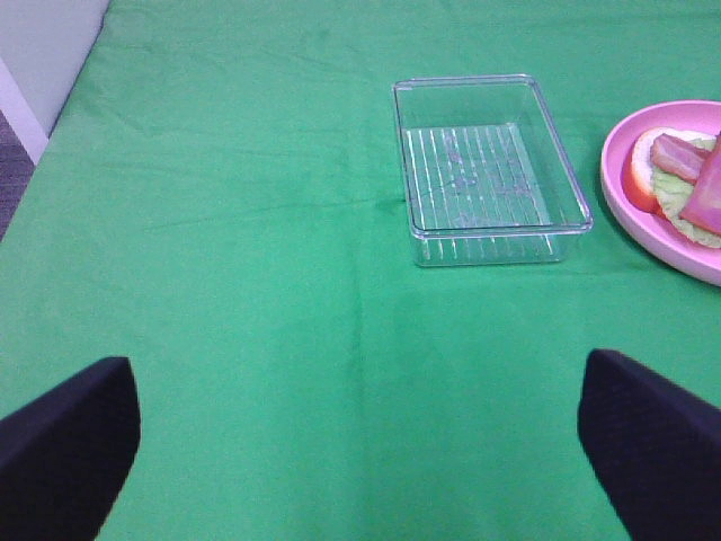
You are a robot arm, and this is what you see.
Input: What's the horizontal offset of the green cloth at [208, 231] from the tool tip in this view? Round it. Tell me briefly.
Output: Best guess: 12 centimeters left.
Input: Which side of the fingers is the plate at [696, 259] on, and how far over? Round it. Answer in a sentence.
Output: It comes to 25 centimeters right.
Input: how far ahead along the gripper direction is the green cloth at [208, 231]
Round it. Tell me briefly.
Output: About 35 centimeters, forward only.
